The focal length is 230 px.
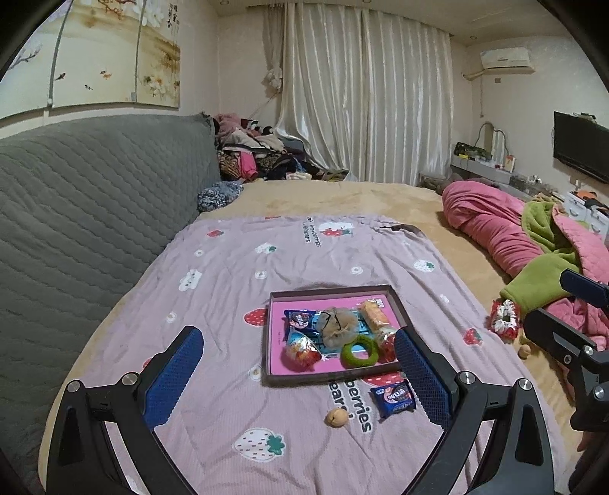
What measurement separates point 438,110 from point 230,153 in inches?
102.82

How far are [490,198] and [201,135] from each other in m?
1.699

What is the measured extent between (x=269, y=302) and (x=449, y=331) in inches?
16.92

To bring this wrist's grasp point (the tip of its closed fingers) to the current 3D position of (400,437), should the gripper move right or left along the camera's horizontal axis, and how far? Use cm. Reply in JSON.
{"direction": "right", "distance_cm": 15.7}

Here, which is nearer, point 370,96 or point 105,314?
point 105,314

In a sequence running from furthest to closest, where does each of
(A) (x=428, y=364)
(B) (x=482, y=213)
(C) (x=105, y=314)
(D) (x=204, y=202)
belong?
(D) (x=204, y=202)
(B) (x=482, y=213)
(C) (x=105, y=314)
(A) (x=428, y=364)

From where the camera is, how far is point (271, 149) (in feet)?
6.185

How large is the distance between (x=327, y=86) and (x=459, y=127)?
188.7 cm

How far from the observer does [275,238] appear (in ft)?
2.734

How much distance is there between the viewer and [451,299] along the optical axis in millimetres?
537

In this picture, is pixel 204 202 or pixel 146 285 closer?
pixel 146 285

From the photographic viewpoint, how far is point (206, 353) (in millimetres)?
427

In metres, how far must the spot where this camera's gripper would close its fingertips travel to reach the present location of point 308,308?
0.426

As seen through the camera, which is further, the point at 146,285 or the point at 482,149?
the point at 482,149

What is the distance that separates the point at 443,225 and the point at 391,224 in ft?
1.010

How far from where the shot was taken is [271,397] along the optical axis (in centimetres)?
35.8

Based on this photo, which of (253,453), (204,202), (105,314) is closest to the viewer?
(253,453)

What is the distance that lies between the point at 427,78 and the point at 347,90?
1.136 m

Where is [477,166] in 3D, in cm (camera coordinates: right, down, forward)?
(211.5, -113.0, 204.8)

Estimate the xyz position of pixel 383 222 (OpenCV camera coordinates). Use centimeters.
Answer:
(34.9, -16.3, 94.2)

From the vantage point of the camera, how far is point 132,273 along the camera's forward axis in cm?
65.1

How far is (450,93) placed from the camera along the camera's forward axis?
198.3 cm

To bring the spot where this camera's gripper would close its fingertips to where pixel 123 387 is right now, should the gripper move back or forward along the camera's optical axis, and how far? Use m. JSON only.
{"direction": "back", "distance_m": 0.074}

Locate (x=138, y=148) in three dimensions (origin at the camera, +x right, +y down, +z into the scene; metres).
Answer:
(-0.657, -0.455, 0.704)

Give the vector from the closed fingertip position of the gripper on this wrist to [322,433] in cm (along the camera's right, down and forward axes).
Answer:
(3.5, 23.7, 16.5)

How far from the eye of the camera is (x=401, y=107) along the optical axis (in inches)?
85.54

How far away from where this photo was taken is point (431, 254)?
72.9 centimetres
